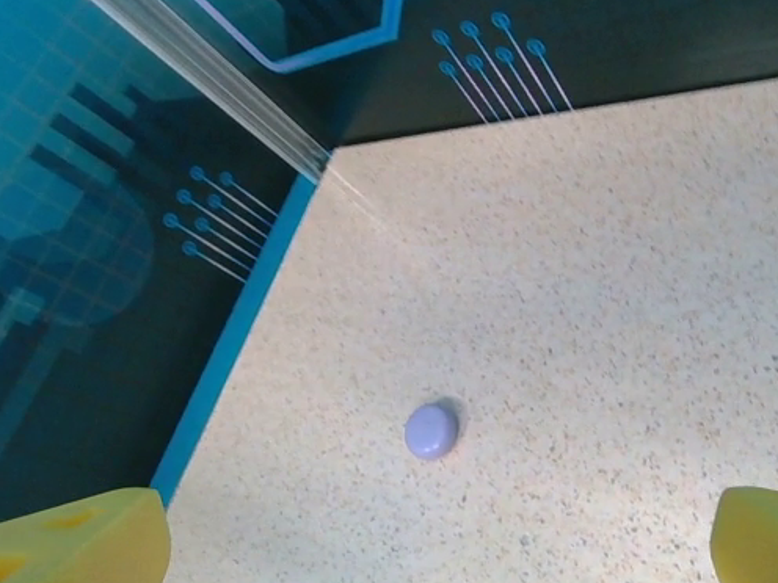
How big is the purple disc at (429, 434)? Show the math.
True span: about 4.8 cm
Endpoints: (418, 457), (443, 406)
Apparent span = sqrt((443 - 418)^2 + (457 - 406)^2) = 57 px
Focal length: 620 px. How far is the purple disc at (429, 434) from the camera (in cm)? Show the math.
Distance = focal length * true span / apparent span = 620 * 4.8 / 57 = 52.2 cm
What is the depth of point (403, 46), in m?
0.655
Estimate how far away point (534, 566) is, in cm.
44.3
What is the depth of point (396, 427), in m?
0.579
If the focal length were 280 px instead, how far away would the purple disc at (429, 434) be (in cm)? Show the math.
Distance = focal length * true span / apparent span = 280 * 4.8 / 57 = 23.6 cm
